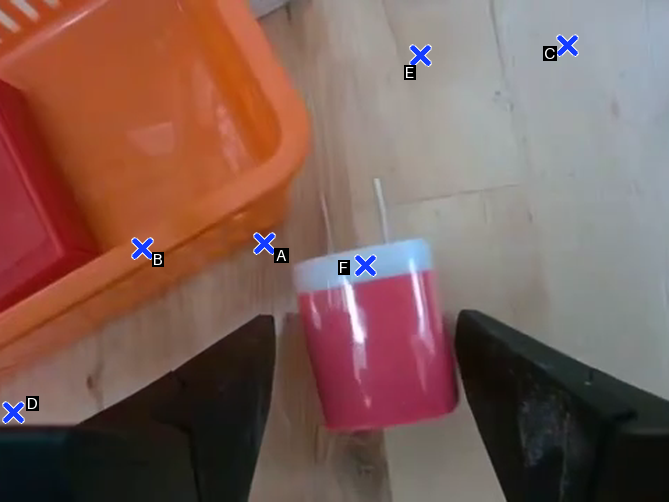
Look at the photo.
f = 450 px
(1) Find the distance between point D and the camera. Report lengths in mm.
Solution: 126 millimeters.
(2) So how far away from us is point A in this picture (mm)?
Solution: 121 millimeters.
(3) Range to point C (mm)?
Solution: 115 millimeters.
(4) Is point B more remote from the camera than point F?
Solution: No.
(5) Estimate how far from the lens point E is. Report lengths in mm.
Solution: 121 millimeters.
